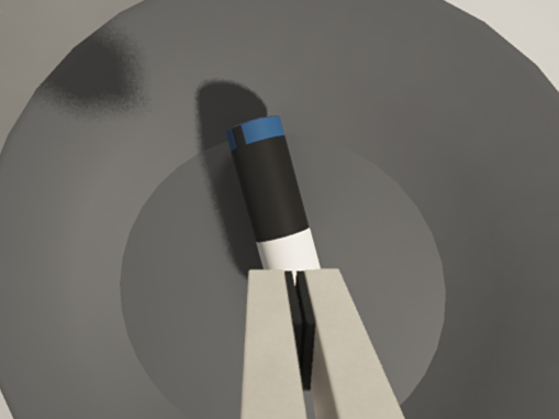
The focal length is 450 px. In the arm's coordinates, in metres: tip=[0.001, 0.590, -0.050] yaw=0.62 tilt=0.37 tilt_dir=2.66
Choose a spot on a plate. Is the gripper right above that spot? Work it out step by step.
Plate: at (172, 245)
Going straight down, the gripper lands at: (302, 261)
Error right in the image ≈ -0.049 m
Error up in the image ≈ 0.002 m
Image right, in the arm's axes = (cos(yaw), sin(yaw)) = (cos(0.62), sin(0.62)) = (0.814, 0.581)
Image up, in the arm's axes = (-sin(yaw), cos(yaw)) = (-0.581, 0.814)
Move = error right × image right + error up × image up = -0.049 × (0.814, 0.581) + 0.002 × (-0.581, 0.814) = (-0.041, -0.027) m
Target = tip + move = (0.001, 0.590) + (-0.041, -0.027) = (-0.040, 0.563) m
Length of the move = √((-0.041)² + (-0.027)²) = 0.049 m
Lined up (within 0.02 m)? 0.049 ≥ 0.02, so no
